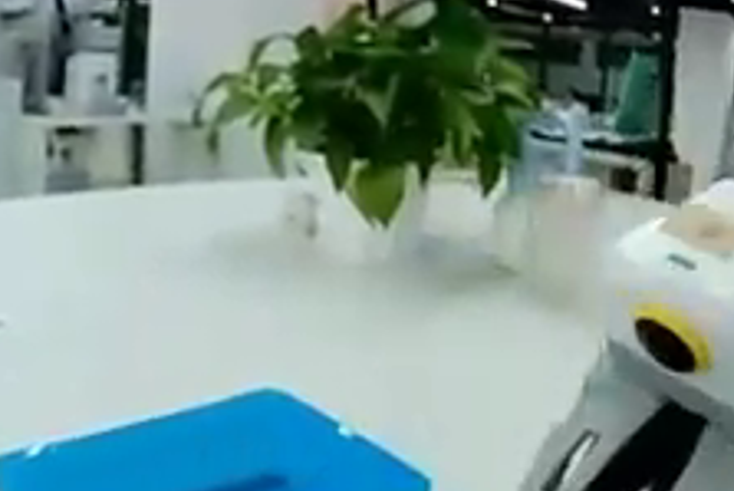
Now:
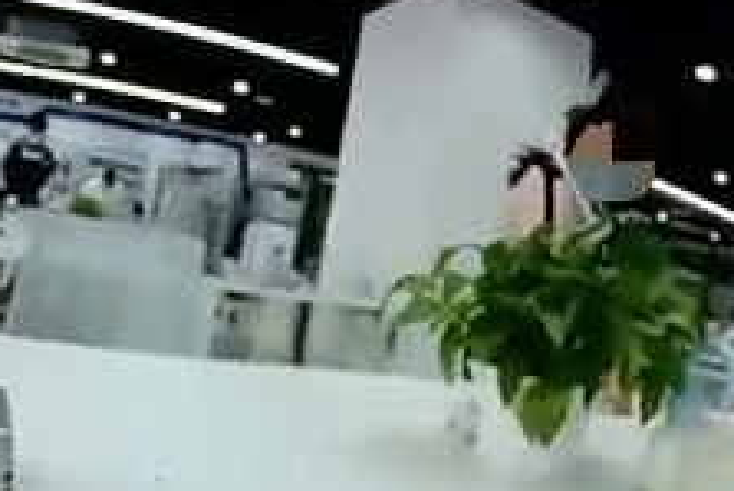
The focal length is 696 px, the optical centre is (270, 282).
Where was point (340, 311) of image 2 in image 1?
[172, 127]
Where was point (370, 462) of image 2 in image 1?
[210, 269]
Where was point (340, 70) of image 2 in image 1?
out of view
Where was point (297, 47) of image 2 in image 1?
out of view
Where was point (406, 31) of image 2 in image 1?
out of view
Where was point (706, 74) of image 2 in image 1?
out of view
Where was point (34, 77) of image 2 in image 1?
out of view
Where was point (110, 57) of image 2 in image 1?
out of view
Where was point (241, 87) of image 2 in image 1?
out of view
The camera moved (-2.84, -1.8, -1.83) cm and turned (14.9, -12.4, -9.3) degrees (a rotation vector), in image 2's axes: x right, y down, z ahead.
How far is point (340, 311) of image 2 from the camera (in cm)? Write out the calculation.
Same point in image 1: (172, 127)
Lens distortion: small
Without the rotation = (172, 127) rotated by (-14.9, 12.4, 9.3) degrees = (335, 309)
Parallax in x = 335 - 340 = -5 px, too small to triangulate
Estimated depth: about 339.1 cm
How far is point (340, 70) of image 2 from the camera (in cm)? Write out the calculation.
Same point in image 1: out of view, so can't triangulate
Estimated depth: about 502.2 cm
